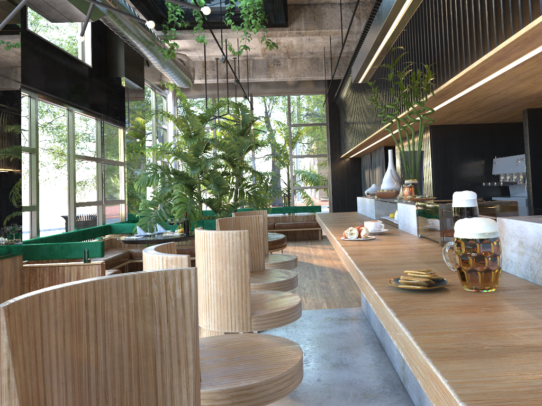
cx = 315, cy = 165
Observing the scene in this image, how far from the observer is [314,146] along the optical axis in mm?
12170

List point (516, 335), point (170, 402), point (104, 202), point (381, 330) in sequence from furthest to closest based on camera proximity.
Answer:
point (104, 202), point (381, 330), point (170, 402), point (516, 335)

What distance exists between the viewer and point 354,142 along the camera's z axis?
933cm

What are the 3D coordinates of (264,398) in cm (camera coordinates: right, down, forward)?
(-16, 72, 146)

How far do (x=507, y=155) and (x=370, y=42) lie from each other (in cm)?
325

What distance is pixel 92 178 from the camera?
294 inches

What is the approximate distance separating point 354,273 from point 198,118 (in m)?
7.62

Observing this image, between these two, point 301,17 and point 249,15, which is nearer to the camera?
point 249,15

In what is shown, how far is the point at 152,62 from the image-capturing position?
7884 millimetres

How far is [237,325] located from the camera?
87.5 inches

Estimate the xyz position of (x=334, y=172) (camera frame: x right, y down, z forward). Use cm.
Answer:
(47, 17, 1193)

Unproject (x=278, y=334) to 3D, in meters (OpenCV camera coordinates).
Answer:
(-0.29, 1.35, 3.76)

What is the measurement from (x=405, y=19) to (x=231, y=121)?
964 centimetres

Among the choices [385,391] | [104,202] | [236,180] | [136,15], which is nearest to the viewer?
[385,391]

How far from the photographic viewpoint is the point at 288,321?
2321 mm

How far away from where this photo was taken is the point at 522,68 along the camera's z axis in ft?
10.1

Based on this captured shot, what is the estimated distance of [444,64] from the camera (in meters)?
3.70

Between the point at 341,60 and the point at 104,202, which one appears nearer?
the point at 104,202

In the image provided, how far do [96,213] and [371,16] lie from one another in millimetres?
5236

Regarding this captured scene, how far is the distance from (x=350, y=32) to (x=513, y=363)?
794cm

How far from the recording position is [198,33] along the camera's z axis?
312 inches

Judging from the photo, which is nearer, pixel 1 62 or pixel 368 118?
pixel 1 62

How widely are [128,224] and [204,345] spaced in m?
6.35
